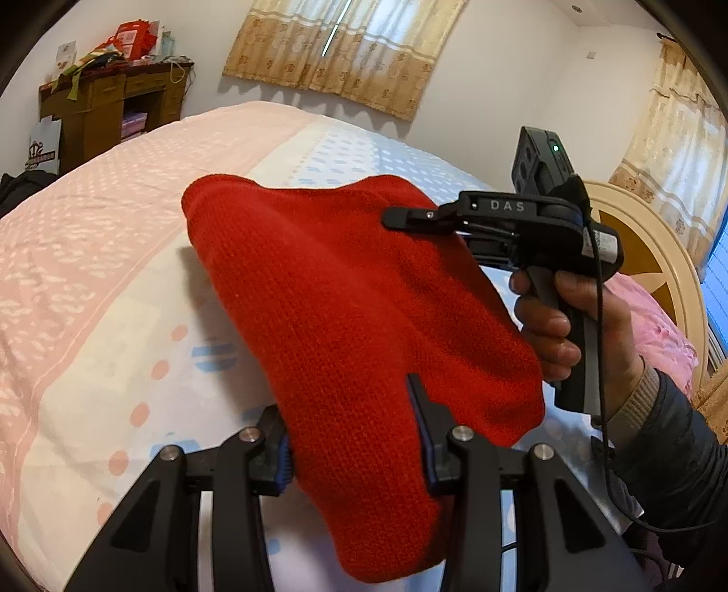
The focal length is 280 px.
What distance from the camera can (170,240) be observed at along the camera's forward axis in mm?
216

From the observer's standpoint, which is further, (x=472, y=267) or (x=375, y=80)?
(x=375, y=80)

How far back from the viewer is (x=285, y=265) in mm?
103

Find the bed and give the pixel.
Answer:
(91, 283)

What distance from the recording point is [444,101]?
1.581 meters

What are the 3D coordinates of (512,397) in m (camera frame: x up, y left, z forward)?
(-0.047, -0.084, 0.128)

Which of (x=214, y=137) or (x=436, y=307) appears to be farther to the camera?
(x=214, y=137)

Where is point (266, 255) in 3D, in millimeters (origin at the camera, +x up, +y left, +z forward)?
(22, 36, 106)

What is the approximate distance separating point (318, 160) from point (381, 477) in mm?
572

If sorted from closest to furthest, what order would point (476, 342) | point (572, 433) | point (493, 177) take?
1. point (476, 342)
2. point (572, 433)
3. point (493, 177)

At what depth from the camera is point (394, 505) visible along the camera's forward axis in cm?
6.7

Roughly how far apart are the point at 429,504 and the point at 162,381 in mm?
150

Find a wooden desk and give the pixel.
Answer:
(109, 114)

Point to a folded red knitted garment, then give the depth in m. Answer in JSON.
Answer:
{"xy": [346, 319], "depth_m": 0.096}

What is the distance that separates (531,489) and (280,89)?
2310 mm

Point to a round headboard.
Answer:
(646, 246)

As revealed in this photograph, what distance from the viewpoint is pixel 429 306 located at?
155mm

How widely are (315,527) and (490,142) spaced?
2489 millimetres

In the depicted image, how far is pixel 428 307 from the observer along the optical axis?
155 millimetres

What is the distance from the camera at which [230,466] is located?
61 mm

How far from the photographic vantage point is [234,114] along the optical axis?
63.3cm
